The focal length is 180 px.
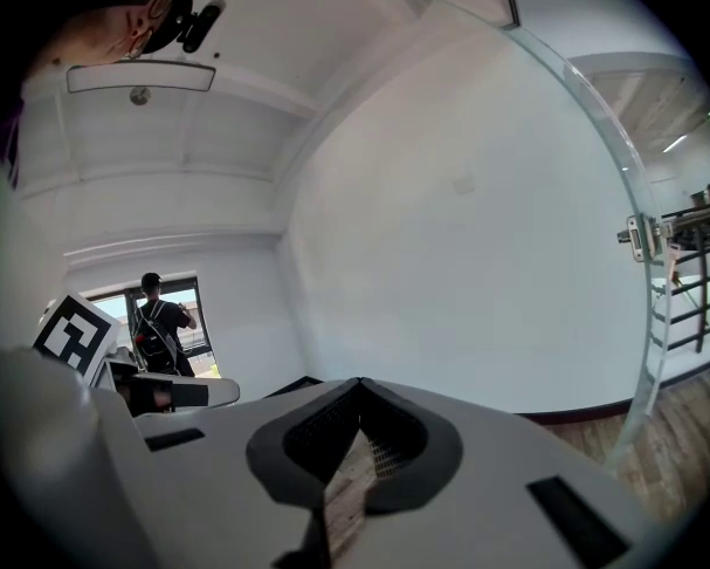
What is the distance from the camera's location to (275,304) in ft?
7.233

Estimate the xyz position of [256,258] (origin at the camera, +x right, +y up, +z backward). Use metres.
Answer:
(-1.275, 0.346, -2.135)

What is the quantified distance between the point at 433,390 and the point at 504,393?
1.543 ft

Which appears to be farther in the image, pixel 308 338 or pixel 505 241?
pixel 308 338

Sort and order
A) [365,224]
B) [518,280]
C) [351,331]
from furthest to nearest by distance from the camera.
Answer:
[351,331], [365,224], [518,280]

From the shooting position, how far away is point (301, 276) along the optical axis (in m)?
1.911

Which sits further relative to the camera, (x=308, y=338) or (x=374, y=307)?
(x=308, y=338)

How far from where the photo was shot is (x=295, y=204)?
1.793m

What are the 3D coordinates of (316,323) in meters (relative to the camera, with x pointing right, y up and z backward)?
(-0.420, -0.423, -1.867)

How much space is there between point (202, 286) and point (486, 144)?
8.779 feet

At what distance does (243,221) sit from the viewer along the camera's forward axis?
1941 millimetres

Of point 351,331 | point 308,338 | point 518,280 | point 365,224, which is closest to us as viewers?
point 518,280

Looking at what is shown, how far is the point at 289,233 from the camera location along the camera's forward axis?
6.406 feet

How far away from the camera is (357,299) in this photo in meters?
1.396

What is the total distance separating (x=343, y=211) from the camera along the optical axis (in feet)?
4.413

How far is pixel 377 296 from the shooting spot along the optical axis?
49.53 inches

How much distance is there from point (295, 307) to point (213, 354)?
110.5cm

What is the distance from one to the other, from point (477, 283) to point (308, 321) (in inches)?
67.44

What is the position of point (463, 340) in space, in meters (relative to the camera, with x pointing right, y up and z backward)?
(0.621, -0.317, -0.882)

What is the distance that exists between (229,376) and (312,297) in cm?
135.0

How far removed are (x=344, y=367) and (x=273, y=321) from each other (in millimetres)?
1118

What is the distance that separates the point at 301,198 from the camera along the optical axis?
1.708m

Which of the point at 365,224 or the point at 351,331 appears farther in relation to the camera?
the point at 351,331
